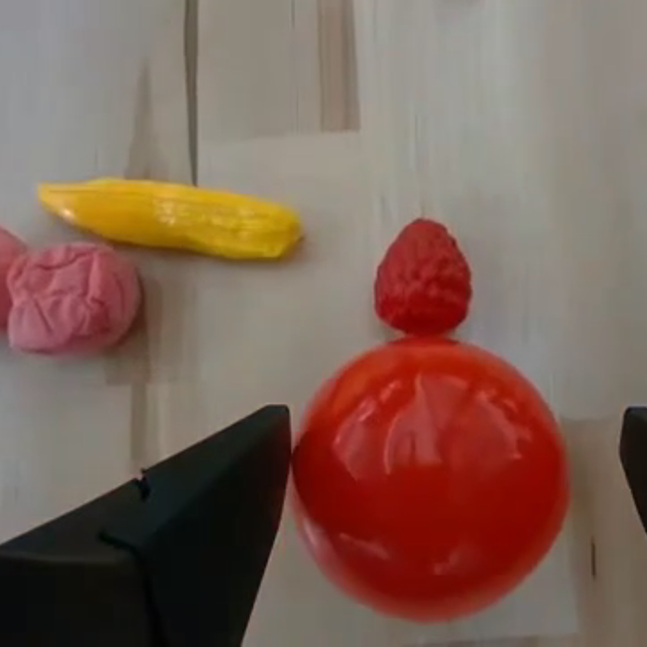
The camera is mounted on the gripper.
**One person says the red tomato near (430, 477) is left of the yellow fruit near (155, 214) in the camera view; another says right. Which word did the correct person use: left or right?**
right

**Sorting the yellow fruit near (155, 214) and the red tomato near (430, 477) by pixel x in ascending order, which comes first, the yellow fruit near (155, 214) or the red tomato near (430, 477)?**
the yellow fruit

